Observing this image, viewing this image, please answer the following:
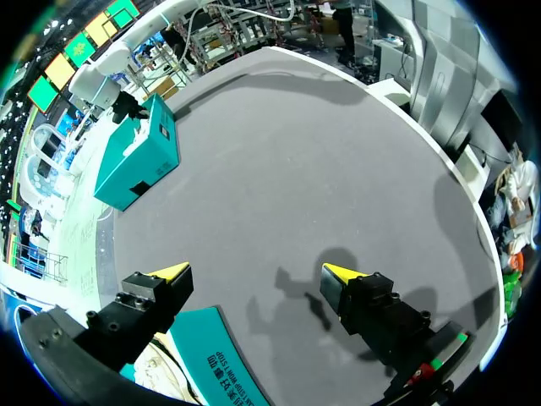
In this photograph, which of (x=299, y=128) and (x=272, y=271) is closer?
(x=272, y=271)

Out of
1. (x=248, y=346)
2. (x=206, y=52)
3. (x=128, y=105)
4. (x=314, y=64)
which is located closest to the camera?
(x=248, y=346)

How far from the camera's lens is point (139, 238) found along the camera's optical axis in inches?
16.63

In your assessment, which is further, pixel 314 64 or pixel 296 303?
pixel 314 64

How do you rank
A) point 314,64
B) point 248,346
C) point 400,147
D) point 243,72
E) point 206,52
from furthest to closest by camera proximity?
point 206,52 > point 243,72 > point 314,64 > point 400,147 > point 248,346

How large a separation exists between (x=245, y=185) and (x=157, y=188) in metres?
0.297

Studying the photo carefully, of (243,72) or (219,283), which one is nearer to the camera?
(219,283)

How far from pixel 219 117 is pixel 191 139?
0.381 ft

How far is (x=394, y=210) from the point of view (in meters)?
0.273

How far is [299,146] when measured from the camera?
15.25 inches

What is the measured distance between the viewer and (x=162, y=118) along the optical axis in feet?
1.647

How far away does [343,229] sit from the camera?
11.47 inches

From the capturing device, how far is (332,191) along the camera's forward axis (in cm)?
32.5

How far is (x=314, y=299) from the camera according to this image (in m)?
0.259

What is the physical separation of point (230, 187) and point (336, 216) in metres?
0.233

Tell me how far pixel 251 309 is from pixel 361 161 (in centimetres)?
36.4

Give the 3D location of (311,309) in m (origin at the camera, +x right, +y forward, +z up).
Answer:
(0.080, 0.253, -0.180)

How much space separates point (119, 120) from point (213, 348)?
28.04 inches

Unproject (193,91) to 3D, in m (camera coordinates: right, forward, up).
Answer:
(-0.333, 0.693, 0.524)

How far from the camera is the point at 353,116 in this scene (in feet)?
1.258

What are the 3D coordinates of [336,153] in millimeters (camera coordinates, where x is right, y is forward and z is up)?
(158, 354, 103)

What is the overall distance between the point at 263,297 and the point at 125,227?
50.1 centimetres

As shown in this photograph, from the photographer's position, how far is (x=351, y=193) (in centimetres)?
31.2
